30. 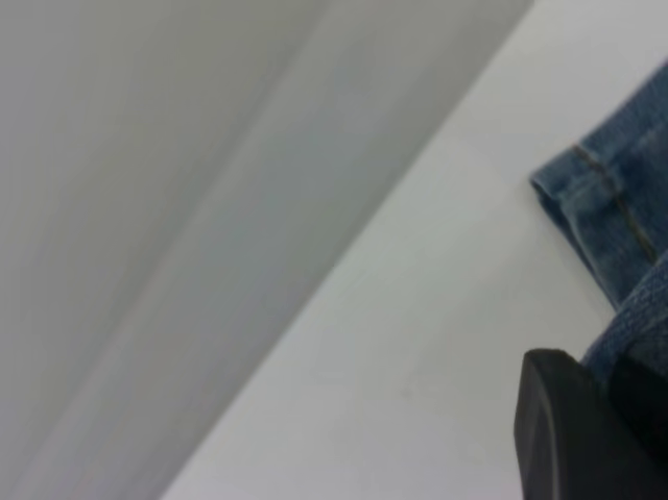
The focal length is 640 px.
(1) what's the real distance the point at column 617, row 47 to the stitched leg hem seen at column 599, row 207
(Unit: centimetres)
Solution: About 7.4 centimetres.
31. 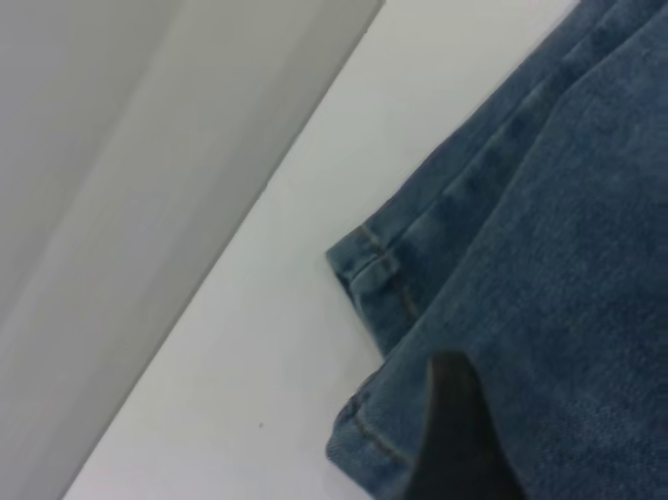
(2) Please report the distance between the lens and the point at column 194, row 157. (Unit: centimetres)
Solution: Somewhere near 29.6 centimetres.
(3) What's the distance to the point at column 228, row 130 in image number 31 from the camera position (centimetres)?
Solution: About 29.5 centimetres from the camera.
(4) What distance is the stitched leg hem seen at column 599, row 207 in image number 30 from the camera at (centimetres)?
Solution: About 19.7 centimetres from the camera.
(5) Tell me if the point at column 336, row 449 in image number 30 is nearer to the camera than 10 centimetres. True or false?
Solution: false
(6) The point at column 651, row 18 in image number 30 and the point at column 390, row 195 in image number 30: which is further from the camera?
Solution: The point at column 390, row 195 in image number 30 is more distant.
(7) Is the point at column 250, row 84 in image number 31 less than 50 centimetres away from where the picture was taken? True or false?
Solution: true
